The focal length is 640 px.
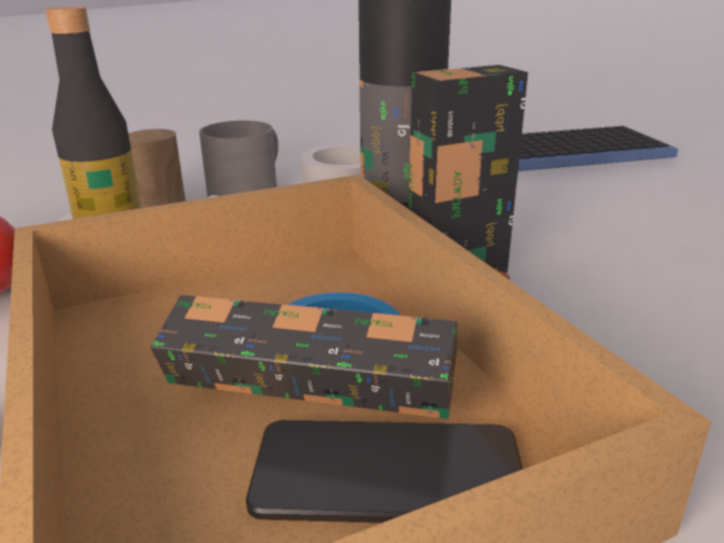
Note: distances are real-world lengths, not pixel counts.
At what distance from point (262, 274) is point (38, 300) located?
20.1 centimetres

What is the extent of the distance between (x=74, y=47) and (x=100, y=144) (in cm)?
7.7

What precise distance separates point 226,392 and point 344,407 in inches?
3.24

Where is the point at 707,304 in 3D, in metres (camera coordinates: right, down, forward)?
(0.292, 0.028, 0.542)

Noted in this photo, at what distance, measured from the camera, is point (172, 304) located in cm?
54.7

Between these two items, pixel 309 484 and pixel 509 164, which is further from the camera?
pixel 509 164

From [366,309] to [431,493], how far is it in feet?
0.592

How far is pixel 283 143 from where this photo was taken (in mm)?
992

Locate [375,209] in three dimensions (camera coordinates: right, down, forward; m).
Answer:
(0.012, -0.055, 0.571)

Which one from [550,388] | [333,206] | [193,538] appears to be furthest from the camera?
[333,206]

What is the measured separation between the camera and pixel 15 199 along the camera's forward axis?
78.5 centimetres

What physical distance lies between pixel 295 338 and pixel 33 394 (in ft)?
0.471

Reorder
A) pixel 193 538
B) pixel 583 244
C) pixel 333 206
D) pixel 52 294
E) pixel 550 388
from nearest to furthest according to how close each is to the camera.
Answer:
pixel 193 538 < pixel 550 388 < pixel 52 294 < pixel 333 206 < pixel 583 244

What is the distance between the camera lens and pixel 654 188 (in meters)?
0.798

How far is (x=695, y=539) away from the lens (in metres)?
0.330

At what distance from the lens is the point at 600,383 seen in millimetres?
345

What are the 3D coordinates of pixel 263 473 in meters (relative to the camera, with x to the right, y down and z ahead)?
(-0.055, 0.113, 0.360)

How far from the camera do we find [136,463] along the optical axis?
0.379m

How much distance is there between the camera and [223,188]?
2.459ft

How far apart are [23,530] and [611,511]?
0.249m

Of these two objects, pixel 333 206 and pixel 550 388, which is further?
pixel 333 206

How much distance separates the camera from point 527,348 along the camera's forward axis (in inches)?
15.77
